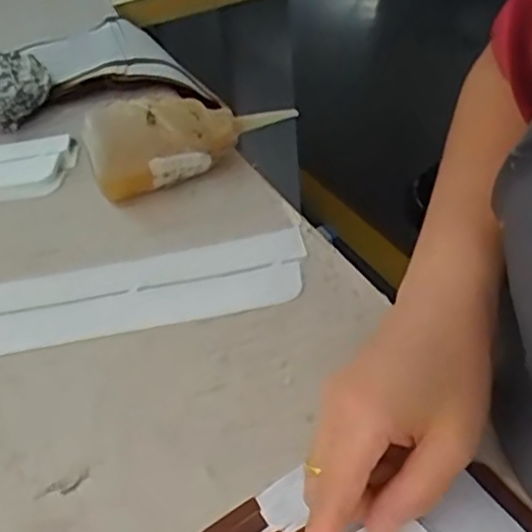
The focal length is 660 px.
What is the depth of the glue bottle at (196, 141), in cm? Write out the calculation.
Edge pixels: (94, 178), (297, 110)
Physical size ≈ 16.4 cm
Size in pixels = √((297 − 94)² + (178 − 110)²) = 214 px
Depth = focal length × physical size / size in pixels = 660 × 16.4 / 214 = 50.6 cm
